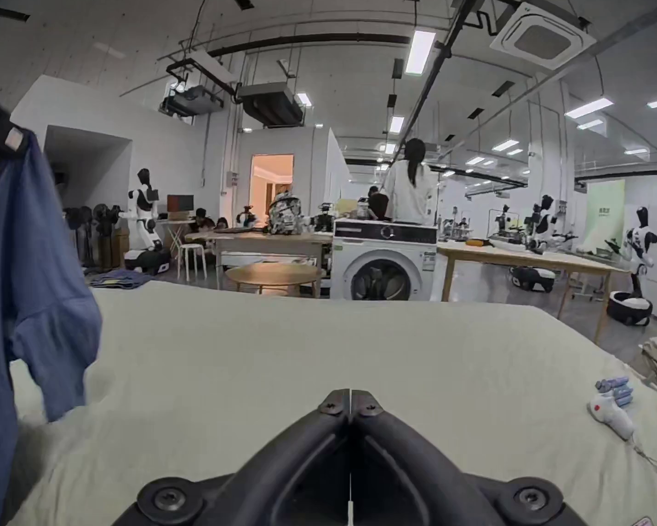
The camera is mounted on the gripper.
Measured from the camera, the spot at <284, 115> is 532 cm away.
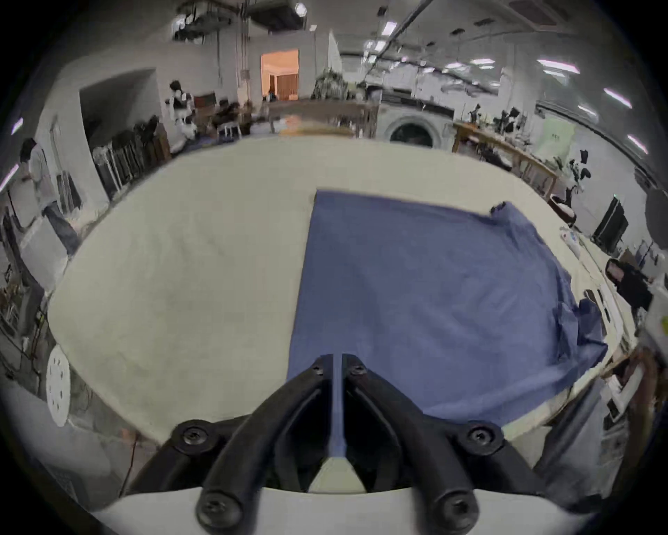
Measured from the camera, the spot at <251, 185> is 42 cm away.
